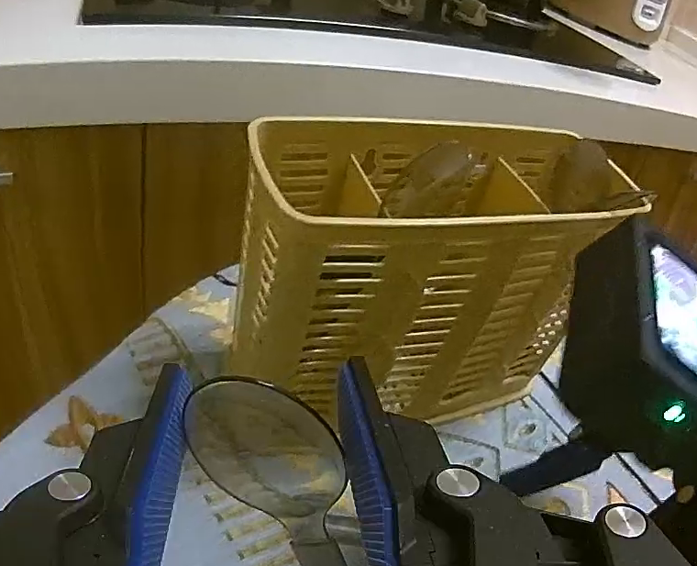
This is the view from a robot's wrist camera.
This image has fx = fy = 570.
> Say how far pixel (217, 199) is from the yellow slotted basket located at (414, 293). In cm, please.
29.0
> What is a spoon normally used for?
It is used for scooping, stirring or serving food.
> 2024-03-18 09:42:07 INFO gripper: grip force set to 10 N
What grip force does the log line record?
10 N
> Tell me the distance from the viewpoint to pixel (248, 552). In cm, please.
23.7
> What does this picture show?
A gripper with blue-lined jaws is at a spoon beside a yellowish slotted basket on a patterned cloth, with a kitchen counter and stove behind.
